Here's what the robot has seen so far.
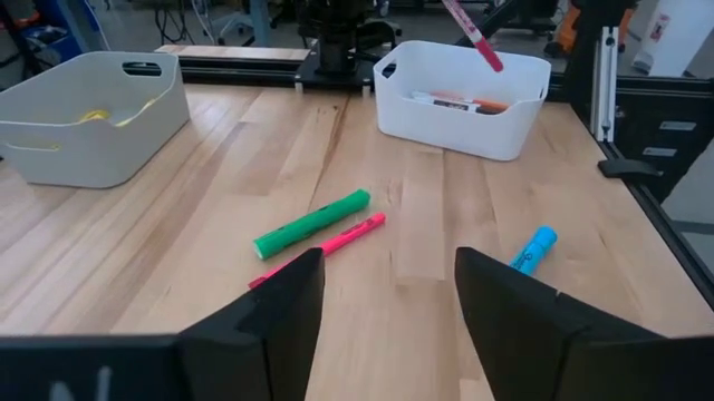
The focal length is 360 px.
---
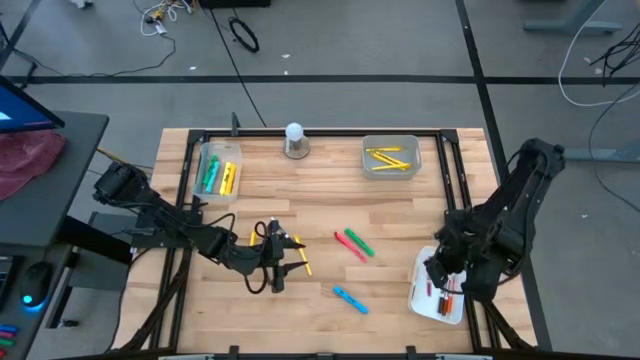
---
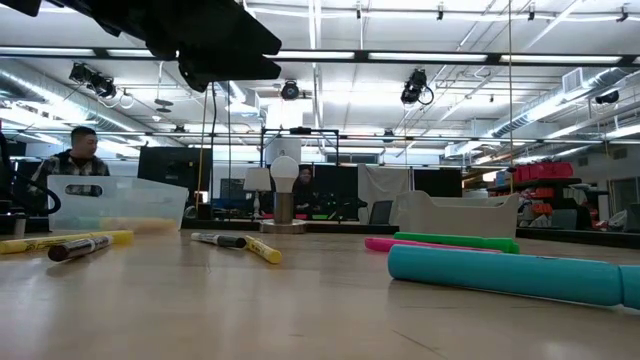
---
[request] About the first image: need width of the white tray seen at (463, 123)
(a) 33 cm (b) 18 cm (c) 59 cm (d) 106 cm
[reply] (b) 18 cm
